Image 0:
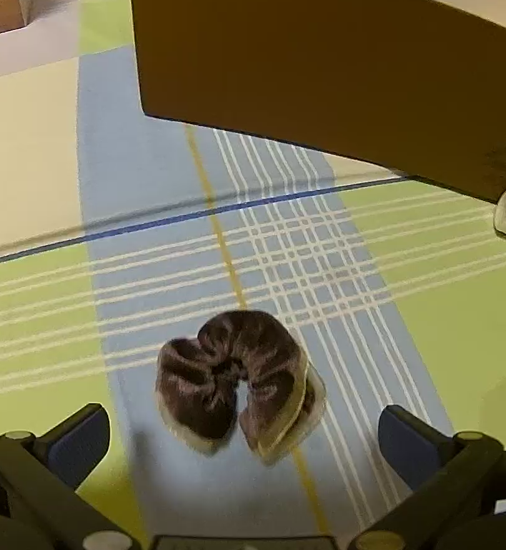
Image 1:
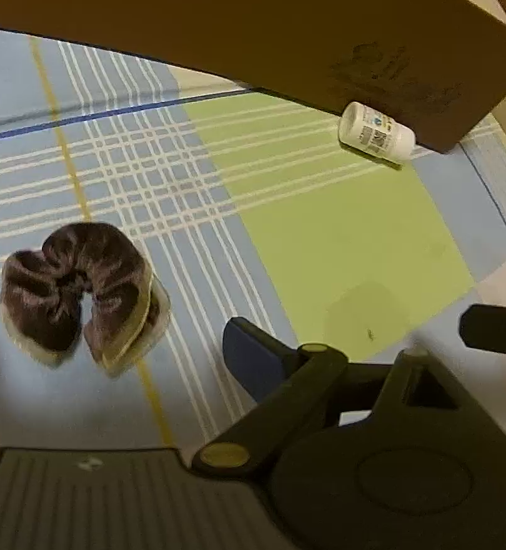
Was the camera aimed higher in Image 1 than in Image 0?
no
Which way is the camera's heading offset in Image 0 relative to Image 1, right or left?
left
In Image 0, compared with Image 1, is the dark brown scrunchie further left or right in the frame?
right
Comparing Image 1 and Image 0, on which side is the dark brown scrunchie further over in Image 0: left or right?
right
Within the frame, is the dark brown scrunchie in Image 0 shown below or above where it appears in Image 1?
below
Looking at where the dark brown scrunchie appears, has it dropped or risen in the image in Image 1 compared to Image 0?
risen
